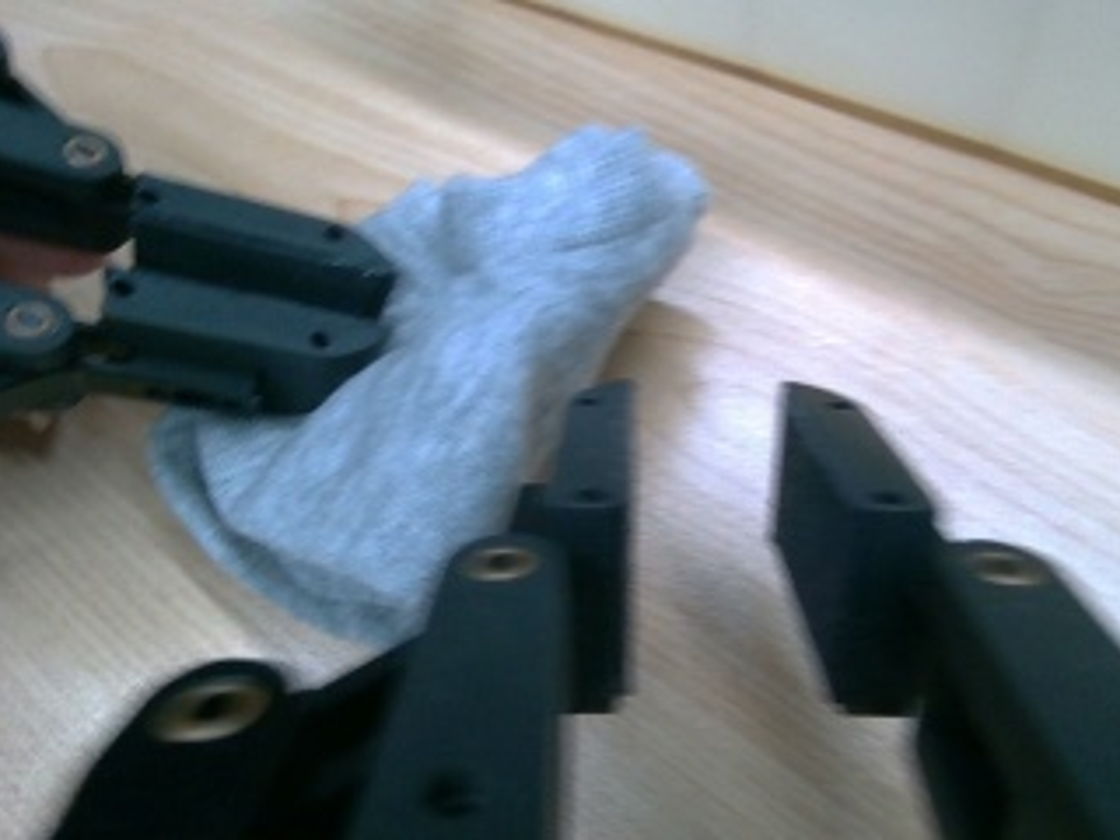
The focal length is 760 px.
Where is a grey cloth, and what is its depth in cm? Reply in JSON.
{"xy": [330, 498], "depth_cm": 11.1}
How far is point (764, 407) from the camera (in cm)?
14.0
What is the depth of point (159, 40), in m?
0.22
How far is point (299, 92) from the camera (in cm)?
20.1
